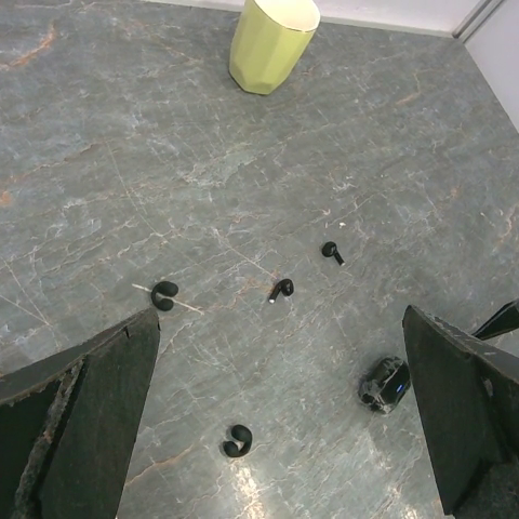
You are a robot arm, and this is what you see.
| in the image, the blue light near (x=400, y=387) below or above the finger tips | below |
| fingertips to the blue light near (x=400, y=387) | 32.2 centimetres |
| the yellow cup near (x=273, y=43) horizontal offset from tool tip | left 1.1 centimetres |
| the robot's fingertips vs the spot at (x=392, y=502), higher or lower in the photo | higher |
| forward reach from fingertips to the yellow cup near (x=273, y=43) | 39.9 centimetres |
